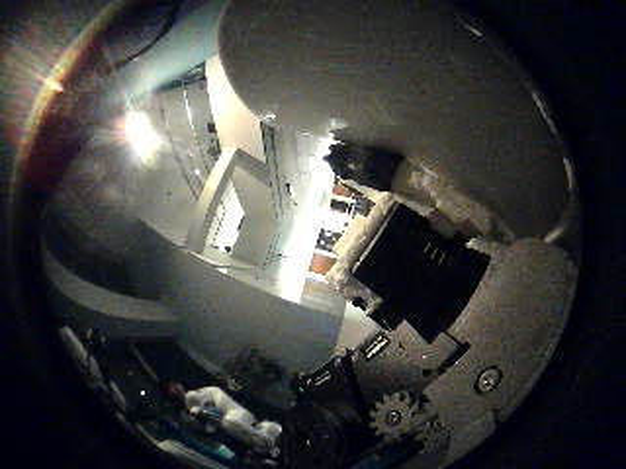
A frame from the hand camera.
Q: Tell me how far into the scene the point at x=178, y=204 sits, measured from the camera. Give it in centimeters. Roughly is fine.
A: 398 centimeters.
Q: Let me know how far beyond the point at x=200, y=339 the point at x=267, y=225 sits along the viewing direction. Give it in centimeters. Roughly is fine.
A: 241 centimeters.
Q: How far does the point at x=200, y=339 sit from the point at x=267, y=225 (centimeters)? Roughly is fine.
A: 337 centimeters.
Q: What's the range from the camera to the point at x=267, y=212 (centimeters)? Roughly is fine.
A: 438 centimeters.
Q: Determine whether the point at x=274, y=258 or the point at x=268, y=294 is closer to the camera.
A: The point at x=268, y=294.
